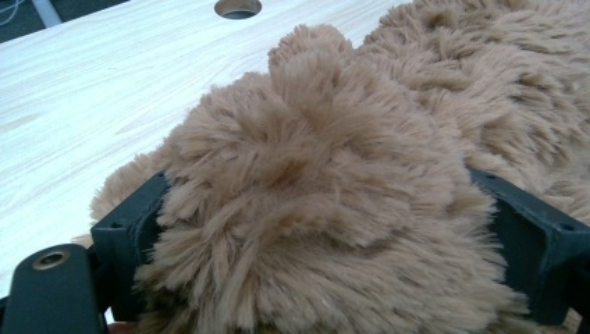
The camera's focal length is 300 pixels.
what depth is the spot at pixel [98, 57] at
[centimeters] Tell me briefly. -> Estimated at 26.4 cm.
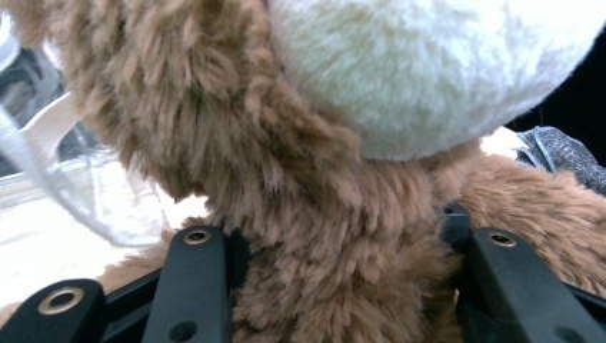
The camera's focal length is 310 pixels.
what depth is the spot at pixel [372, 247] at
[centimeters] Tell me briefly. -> Estimated at 6.8 cm.
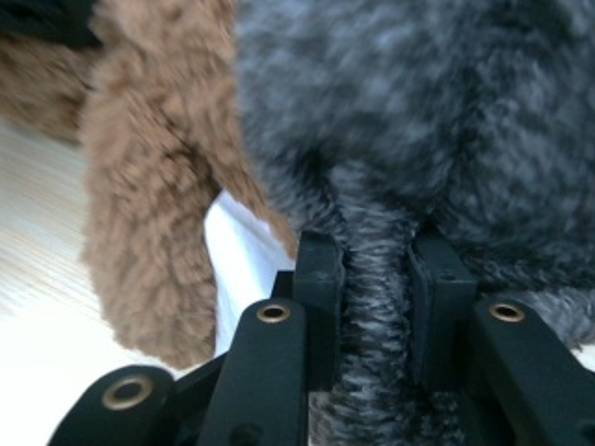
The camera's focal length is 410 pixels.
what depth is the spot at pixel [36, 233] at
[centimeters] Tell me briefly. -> Estimated at 19.9 cm.
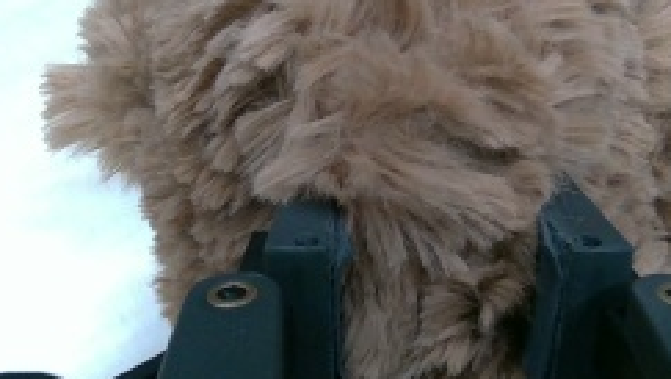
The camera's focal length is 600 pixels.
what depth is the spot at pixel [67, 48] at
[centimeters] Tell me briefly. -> Estimated at 25.1 cm.
